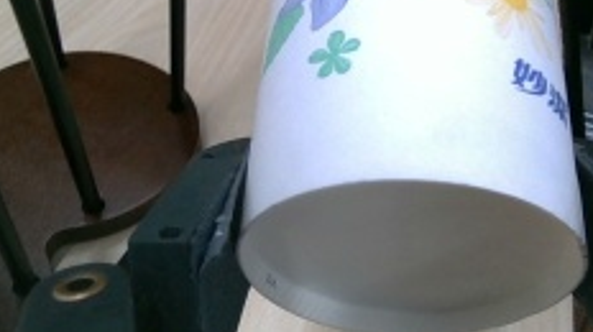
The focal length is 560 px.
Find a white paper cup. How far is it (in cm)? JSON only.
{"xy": [410, 238], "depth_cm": 7.3}
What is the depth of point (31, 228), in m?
0.208
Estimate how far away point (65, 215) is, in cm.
21.5
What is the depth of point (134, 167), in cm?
23.6
